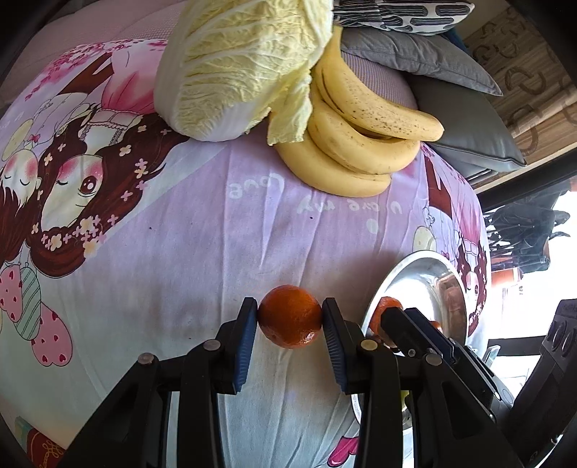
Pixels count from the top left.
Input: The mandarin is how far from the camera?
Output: Looks like 10.8 cm.
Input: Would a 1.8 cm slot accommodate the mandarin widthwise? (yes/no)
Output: no
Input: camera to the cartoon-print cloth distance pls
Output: Roughly 17.5 cm.
